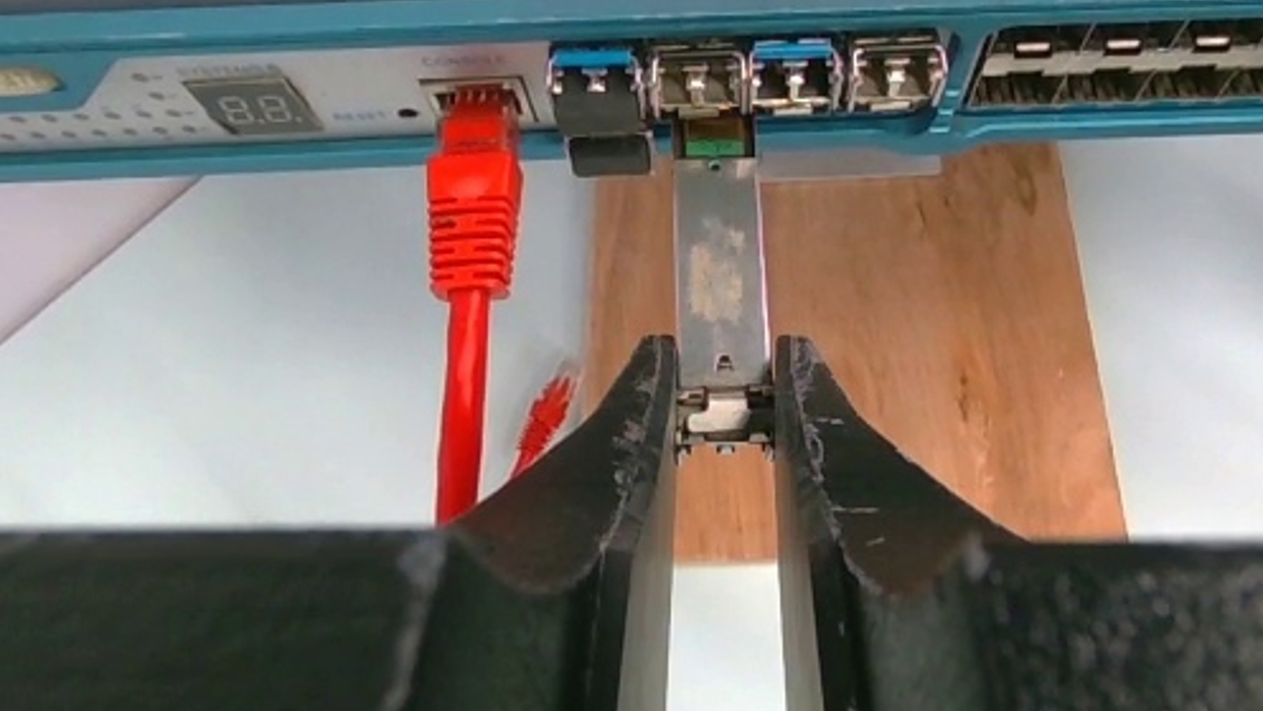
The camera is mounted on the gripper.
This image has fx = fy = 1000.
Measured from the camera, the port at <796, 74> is 0.145m away.
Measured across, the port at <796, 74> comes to 0.013m.
